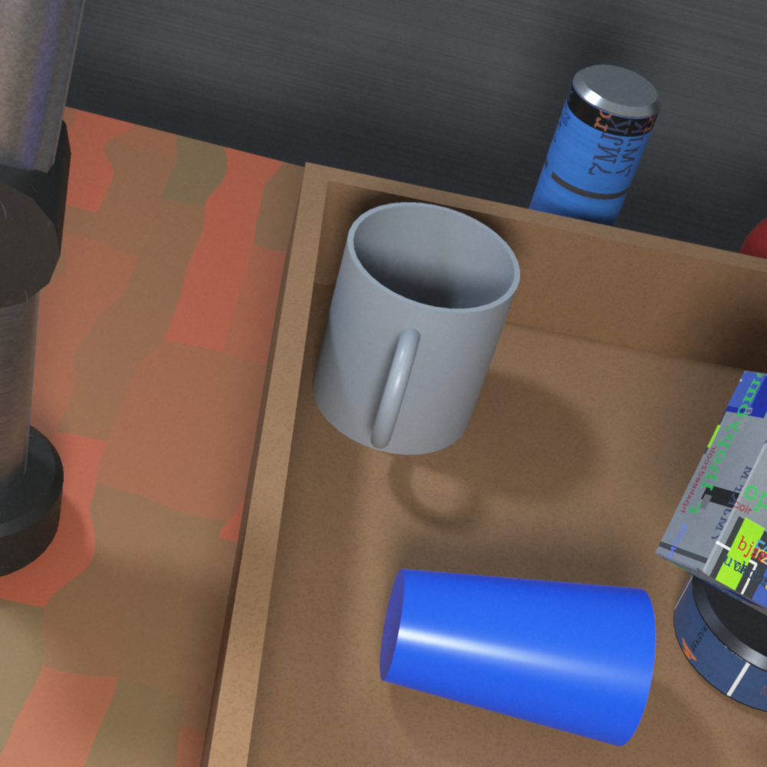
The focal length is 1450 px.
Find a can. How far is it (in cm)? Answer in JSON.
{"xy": [597, 145], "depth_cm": 83.2}
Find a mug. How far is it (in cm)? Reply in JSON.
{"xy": [410, 330], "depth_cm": 70.0}
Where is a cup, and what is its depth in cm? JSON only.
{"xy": [525, 648], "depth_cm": 60.5}
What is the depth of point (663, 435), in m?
0.82
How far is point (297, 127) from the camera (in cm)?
126.4
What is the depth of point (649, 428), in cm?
81.9
